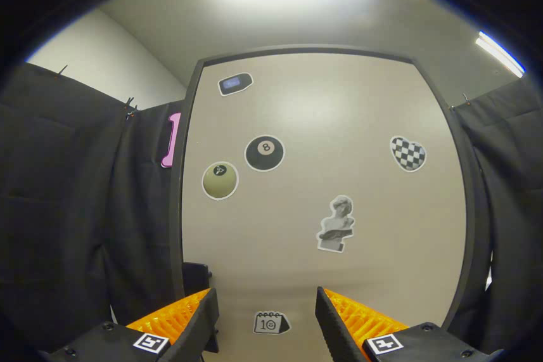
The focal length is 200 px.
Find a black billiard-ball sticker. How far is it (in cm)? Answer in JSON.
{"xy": [265, 148], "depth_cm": 22.3}
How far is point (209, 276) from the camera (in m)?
0.218
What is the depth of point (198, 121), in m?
0.244
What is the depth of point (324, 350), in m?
0.189
